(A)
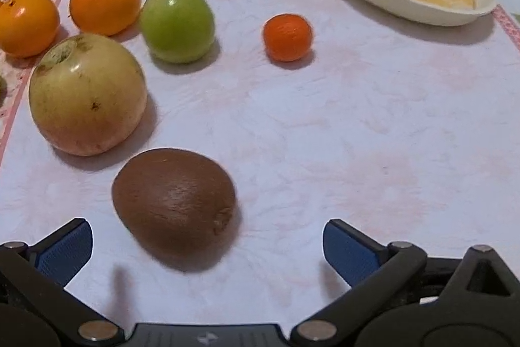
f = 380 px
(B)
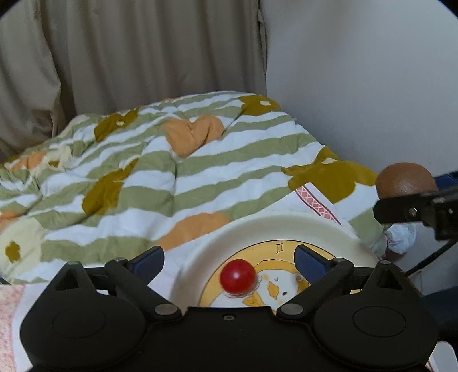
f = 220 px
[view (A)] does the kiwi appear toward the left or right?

left

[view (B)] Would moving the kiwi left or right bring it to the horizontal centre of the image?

left

